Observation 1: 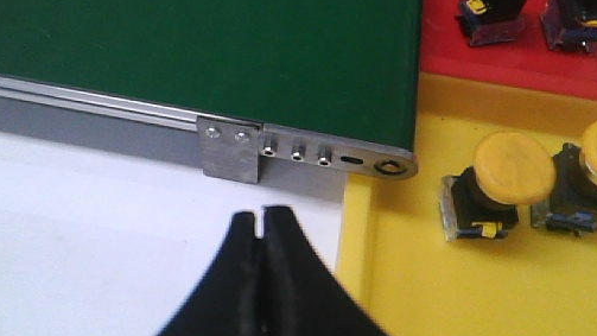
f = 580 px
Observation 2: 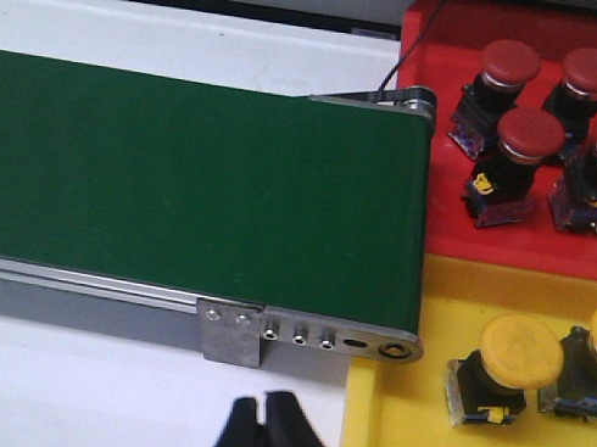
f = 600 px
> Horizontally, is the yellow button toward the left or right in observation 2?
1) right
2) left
1) right
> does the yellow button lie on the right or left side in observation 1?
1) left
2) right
2) right
